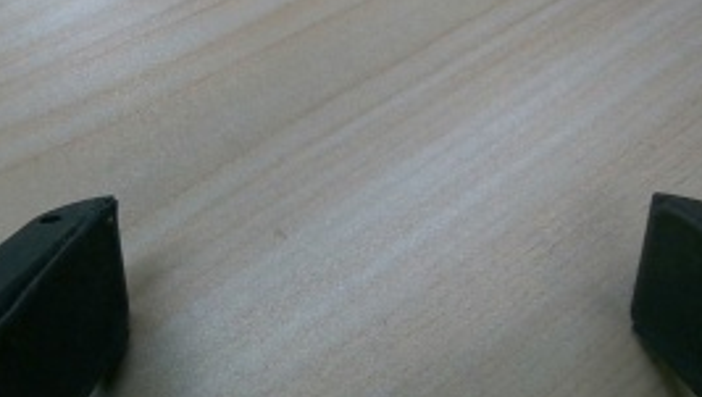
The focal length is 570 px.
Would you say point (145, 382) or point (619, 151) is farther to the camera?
point (619, 151)

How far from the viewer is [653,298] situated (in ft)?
0.28

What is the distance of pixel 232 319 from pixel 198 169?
0.03 m

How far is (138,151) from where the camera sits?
11.5 cm

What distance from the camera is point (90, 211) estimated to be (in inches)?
3.06

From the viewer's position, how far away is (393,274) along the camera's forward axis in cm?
10.6

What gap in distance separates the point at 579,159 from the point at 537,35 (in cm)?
3.3

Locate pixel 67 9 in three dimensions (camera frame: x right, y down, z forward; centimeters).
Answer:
(-6.7, -4.5, 13.1)

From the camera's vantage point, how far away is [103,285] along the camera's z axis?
0.261ft

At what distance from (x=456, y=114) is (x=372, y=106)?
0.059 ft

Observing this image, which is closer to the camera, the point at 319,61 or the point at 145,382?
the point at 145,382

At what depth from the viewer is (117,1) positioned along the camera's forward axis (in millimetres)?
133

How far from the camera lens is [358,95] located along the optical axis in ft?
0.40

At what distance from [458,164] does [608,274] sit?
0.113 ft

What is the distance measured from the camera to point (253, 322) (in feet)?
0.33

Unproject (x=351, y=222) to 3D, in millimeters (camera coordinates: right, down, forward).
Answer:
(0, 4, 110)

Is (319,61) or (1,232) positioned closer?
(1,232)

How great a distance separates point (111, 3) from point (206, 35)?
26 millimetres

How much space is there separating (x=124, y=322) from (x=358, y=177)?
0.166ft

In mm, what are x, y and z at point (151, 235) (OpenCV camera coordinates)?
(-38, 7, 108)

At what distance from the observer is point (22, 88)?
12.1 cm
